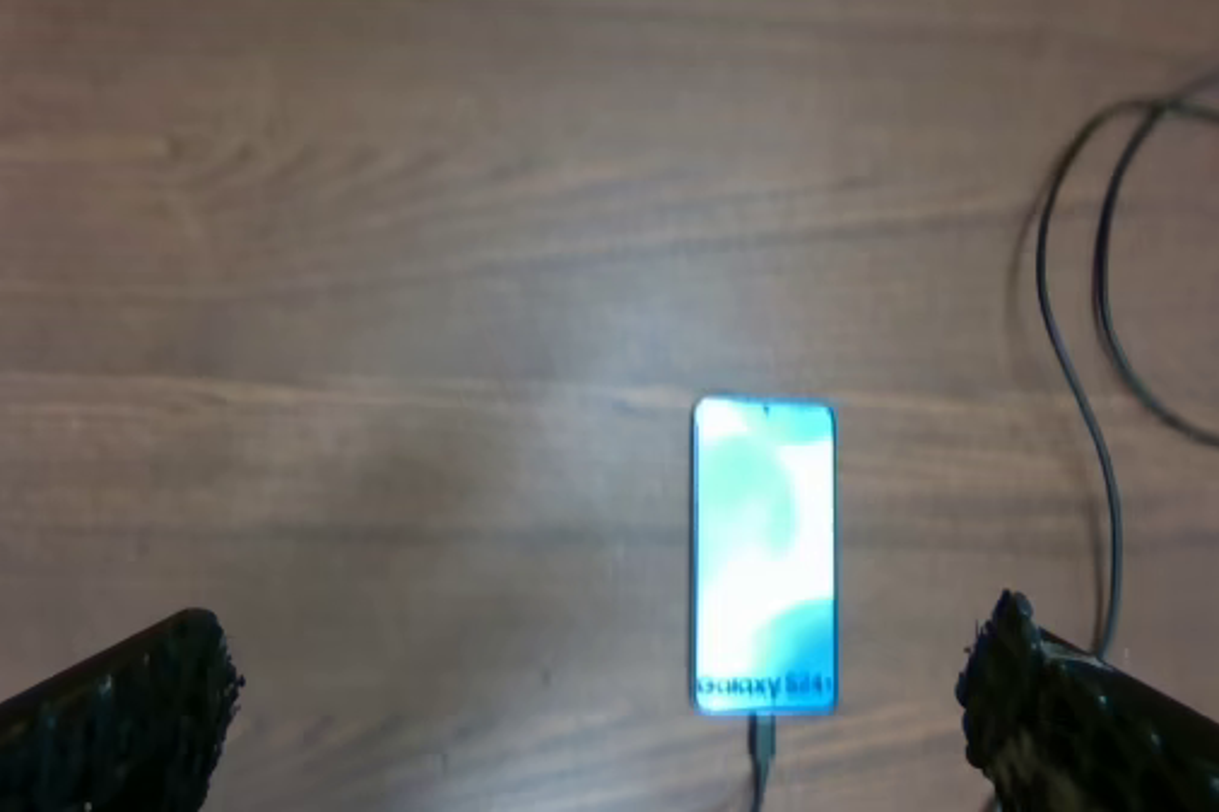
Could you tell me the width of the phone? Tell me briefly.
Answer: Around 7.5 cm across.
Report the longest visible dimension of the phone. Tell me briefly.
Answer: around 15.8 cm
